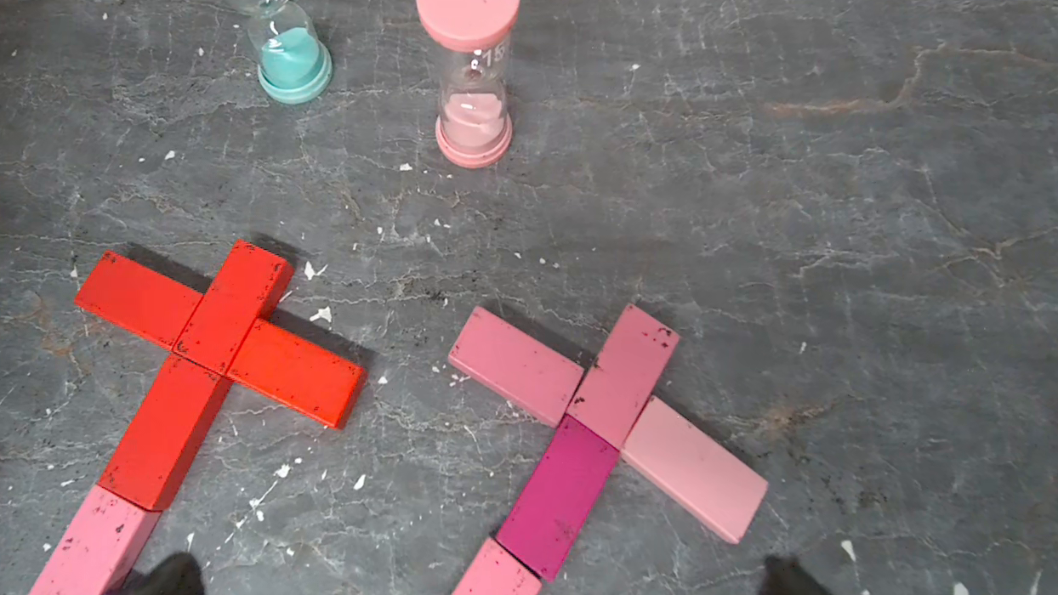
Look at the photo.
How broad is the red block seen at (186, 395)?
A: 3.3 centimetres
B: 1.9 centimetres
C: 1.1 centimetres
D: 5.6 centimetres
A
